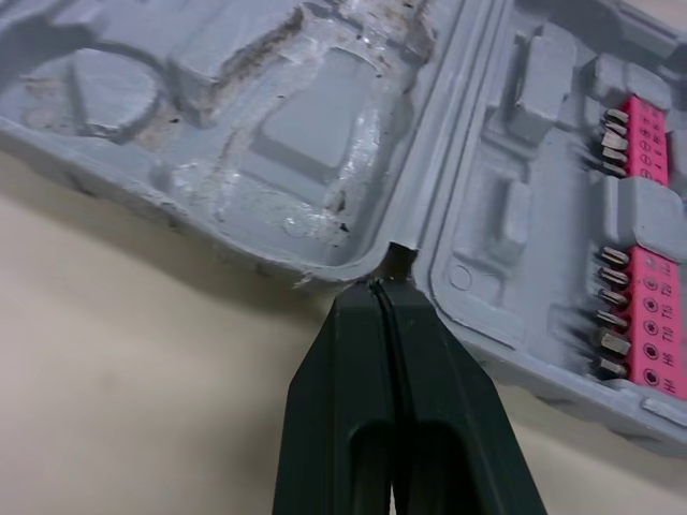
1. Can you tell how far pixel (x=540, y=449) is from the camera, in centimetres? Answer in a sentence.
The range from the camera to pixel (x=540, y=449) is 11.1 cm.
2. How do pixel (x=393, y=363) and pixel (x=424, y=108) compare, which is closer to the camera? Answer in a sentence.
Between pixel (x=393, y=363) and pixel (x=424, y=108), the one that comes first in depth is pixel (x=393, y=363).
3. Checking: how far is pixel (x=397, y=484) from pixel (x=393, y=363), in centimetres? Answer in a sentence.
The Euclidean distance from pixel (x=397, y=484) to pixel (x=393, y=363) measures 1.8 cm.
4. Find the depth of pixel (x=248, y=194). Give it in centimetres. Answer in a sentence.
The estimated depth of pixel (x=248, y=194) from the camera is 12.3 cm.
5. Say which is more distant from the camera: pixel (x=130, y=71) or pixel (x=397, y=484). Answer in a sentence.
As for pixel (x=130, y=71) and pixel (x=397, y=484), the farther away is pixel (x=130, y=71).
